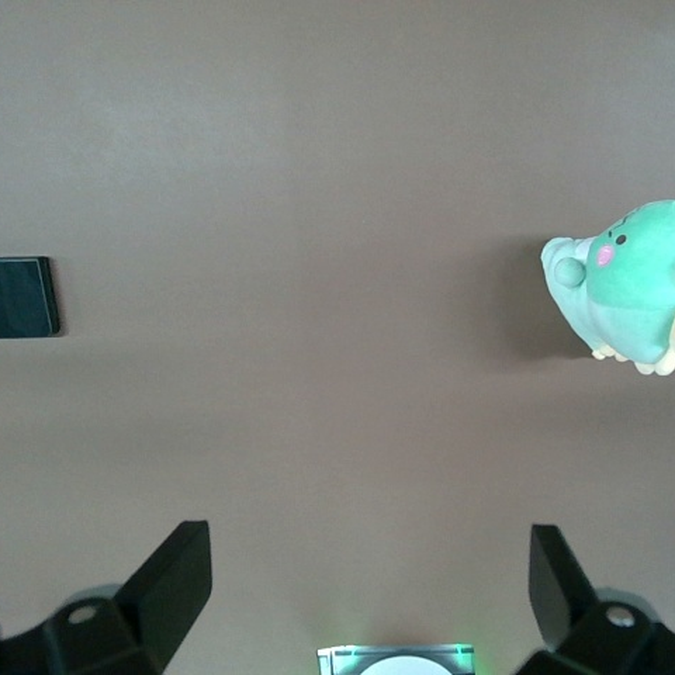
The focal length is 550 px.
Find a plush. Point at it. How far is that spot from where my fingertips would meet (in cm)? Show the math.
Where the fingertips would meet: at (375, 537), depth ≈ 16.4 cm
Plush: at (640, 288), depth ≈ 39.8 cm
Forward = object depth − fingertip depth = 39.8 − 16.4 = 23.4 cm
Right of the fingertips ≈ 17.9 cm
Down from the fingertips ≈ -9.7 cm
Total distance = √(forward² + right² + down²) = √(23.4² + 17.9² + (-9.7)²) = 31.0 cm
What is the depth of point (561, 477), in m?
0.625
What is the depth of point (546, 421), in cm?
60.7
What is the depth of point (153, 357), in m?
0.591
